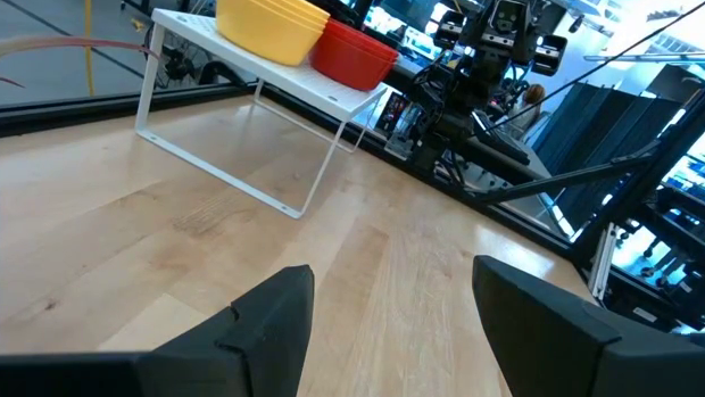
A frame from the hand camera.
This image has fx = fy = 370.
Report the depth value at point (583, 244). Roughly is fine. 0.71 m
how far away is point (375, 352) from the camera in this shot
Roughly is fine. 0.30 m
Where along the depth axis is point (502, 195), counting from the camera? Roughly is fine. 0.72 m
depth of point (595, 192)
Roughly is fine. 0.76 m
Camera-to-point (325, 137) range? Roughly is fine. 0.66 m
